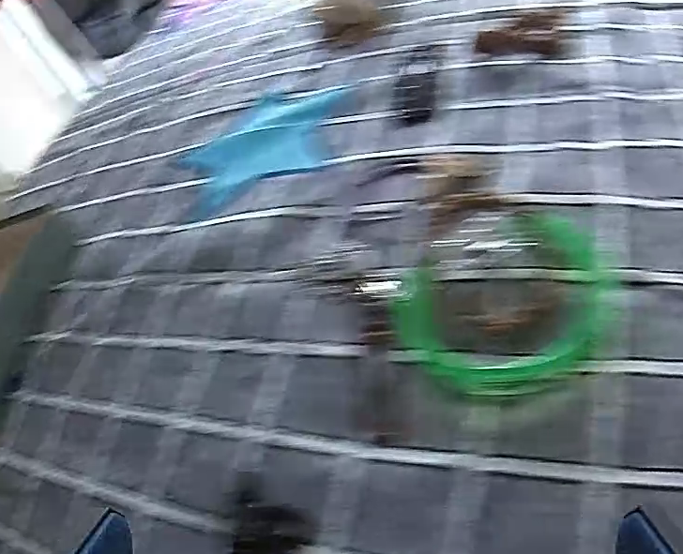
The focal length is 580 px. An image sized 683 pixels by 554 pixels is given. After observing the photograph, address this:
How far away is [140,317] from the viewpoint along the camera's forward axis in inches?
11.58

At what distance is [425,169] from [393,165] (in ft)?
0.059

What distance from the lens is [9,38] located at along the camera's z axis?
115.2cm

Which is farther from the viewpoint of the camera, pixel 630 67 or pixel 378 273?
pixel 630 67

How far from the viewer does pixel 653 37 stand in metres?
0.286

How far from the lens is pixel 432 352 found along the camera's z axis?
8.06 inches

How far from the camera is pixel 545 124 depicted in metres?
0.269

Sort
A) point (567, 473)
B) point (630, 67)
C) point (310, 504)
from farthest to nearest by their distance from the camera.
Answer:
point (630, 67), point (310, 504), point (567, 473)

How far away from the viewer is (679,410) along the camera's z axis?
0.161 metres

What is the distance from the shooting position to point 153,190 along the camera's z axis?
374 mm

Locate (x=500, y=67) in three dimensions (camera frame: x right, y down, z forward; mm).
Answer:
(90, -124, 313)

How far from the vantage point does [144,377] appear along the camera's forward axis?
0.265 meters

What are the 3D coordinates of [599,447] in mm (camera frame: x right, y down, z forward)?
(82, 53, 165)

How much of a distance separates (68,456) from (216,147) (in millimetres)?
217

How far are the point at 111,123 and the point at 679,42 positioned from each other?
1.524 feet

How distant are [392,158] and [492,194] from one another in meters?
0.064

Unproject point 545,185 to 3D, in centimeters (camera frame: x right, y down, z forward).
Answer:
(8.9, -4.2, 24.2)

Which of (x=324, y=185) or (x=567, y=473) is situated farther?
(x=324, y=185)

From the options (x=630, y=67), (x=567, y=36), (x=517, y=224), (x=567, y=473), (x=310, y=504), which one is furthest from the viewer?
(x=567, y=36)

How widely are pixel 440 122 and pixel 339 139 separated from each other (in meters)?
0.059

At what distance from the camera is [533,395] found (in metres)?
0.185

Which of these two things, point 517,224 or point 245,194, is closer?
point 517,224

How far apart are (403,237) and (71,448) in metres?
0.191
